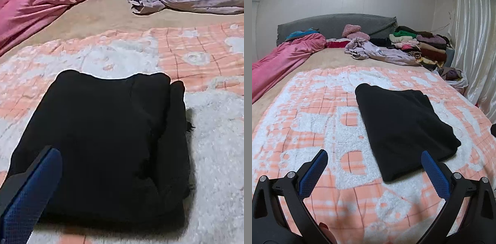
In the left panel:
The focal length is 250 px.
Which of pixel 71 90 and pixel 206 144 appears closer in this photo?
pixel 206 144

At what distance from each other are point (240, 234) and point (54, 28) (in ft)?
3.344

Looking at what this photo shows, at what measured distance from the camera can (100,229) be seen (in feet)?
0.779

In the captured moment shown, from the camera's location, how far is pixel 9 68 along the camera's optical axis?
2.276 ft

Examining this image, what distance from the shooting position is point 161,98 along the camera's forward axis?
0.314 metres

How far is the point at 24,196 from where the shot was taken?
8.7 cm

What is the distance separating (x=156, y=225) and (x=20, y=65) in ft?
2.040

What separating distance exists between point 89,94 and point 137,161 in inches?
5.82

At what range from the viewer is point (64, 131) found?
0.277m

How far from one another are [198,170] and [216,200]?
4.8cm

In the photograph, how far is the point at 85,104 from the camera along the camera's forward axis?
1.029 feet

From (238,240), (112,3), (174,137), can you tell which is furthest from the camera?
(112,3)

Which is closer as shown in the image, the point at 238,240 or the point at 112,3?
the point at 238,240

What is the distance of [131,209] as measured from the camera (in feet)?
0.711

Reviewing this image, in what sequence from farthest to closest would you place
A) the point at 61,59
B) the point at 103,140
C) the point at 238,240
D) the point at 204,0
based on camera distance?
the point at 204,0
the point at 61,59
the point at 103,140
the point at 238,240

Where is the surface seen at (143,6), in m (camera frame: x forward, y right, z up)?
(0.888, 0.073, 0.439)

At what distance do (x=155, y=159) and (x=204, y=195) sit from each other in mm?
61

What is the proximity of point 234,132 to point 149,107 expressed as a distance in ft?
0.376

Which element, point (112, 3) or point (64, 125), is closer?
point (64, 125)

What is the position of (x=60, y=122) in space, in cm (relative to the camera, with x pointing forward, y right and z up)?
(29.4, -7.3, -0.2)

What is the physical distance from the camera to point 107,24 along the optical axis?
872mm

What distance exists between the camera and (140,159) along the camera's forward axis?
0.745 ft

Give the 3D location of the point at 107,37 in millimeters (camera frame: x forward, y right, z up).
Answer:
(698, -45, 239)
